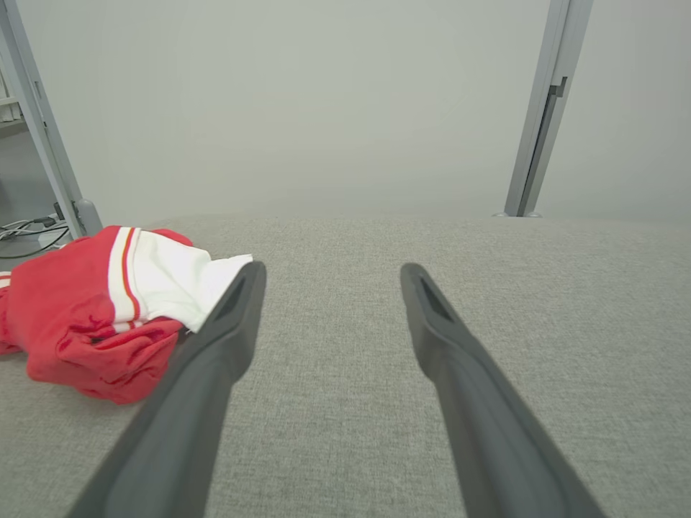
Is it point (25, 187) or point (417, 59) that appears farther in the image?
point (25, 187)

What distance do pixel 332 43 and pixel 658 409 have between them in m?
0.64

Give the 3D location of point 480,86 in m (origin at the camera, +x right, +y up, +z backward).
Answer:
(0.236, 0.300, -0.600)

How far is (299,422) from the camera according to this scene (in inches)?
7.94

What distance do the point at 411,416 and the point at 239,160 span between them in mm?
647

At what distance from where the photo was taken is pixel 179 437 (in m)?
0.06

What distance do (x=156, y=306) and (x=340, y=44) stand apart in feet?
1.79

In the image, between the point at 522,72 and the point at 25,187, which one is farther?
the point at 25,187

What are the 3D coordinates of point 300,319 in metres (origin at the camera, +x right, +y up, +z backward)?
(-0.034, -0.047, -0.270)

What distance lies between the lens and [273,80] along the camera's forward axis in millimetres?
632

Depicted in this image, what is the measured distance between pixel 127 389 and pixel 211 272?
0.442 ft

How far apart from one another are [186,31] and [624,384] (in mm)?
769

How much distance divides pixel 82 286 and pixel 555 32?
723mm

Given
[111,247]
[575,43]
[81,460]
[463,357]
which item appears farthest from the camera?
[575,43]

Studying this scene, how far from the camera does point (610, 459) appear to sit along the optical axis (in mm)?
179

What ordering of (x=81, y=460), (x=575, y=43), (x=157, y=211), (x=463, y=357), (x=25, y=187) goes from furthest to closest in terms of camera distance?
(x=25, y=187) → (x=157, y=211) → (x=575, y=43) → (x=81, y=460) → (x=463, y=357)

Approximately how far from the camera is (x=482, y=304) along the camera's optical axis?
276 millimetres

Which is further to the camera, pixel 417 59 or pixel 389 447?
pixel 417 59

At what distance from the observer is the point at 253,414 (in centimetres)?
20.7

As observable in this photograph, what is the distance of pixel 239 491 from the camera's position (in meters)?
0.17

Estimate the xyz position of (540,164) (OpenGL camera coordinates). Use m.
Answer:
(0.375, 0.181, -0.664)

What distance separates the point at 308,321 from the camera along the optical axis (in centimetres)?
26.8

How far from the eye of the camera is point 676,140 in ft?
2.01
